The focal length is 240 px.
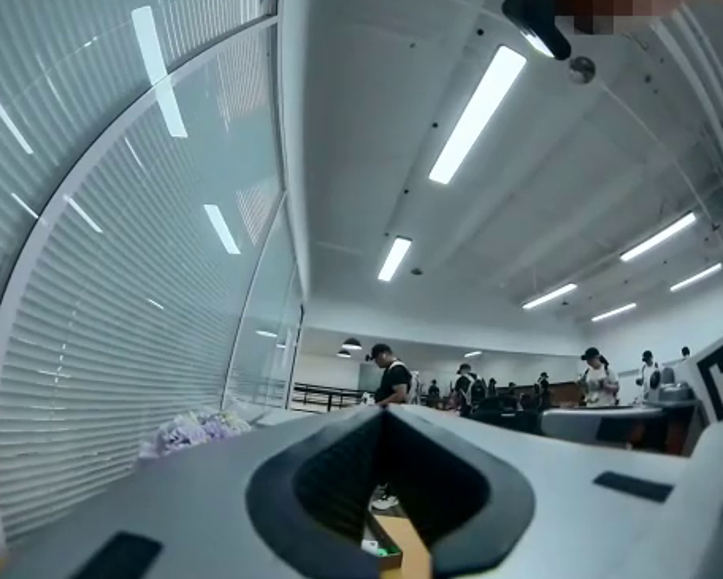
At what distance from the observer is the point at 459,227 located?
3.506 m

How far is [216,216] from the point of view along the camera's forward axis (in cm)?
80.6

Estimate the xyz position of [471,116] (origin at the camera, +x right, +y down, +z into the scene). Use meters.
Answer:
(0.726, -1.178, 1.322)

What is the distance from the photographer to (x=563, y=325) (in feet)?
16.368

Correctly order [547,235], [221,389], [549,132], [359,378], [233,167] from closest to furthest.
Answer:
[233,167] < [221,389] < [549,132] < [547,235] < [359,378]

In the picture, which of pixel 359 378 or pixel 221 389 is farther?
pixel 359 378

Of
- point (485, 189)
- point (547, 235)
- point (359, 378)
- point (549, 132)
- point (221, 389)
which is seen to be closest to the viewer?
point (221, 389)

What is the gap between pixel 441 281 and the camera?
16.181 ft

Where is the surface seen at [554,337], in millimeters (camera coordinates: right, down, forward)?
(4770, 1189, 4874)

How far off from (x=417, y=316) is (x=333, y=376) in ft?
7.027

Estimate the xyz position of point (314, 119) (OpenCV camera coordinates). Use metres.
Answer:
(-0.503, -1.750, 2.178)

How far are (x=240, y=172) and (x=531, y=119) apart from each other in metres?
2.734

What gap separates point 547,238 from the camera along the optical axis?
3342 mm

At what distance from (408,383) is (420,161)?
96.63 inches

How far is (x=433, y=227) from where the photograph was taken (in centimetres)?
358.4

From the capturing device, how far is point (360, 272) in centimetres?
470.9

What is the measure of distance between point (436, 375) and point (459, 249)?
2604 mm

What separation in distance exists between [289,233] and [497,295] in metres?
4.792

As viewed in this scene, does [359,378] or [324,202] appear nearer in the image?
[324,202]

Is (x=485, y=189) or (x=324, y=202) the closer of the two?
(x=485, y=189)

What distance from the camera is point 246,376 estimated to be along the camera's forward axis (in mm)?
1403

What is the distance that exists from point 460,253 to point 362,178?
2256 millimetres

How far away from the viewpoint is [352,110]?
6.790 feet
